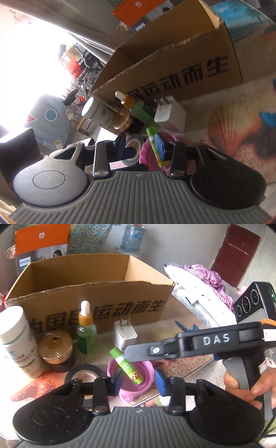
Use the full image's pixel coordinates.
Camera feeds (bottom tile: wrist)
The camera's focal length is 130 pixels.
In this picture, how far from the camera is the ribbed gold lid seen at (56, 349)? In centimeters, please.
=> 15.3
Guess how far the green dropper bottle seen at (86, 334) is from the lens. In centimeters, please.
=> 17.5
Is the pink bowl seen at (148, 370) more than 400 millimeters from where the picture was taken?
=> no
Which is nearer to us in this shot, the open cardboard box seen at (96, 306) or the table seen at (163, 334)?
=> open cardboard box
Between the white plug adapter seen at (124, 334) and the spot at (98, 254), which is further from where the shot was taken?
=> spot at (98, 254)
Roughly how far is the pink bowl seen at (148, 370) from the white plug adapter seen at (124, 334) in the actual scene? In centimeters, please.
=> 6.7
